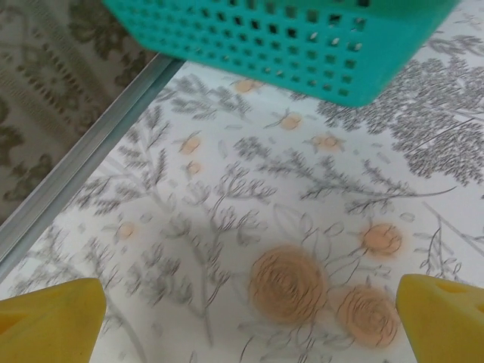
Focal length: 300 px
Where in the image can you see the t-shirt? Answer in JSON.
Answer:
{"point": null}
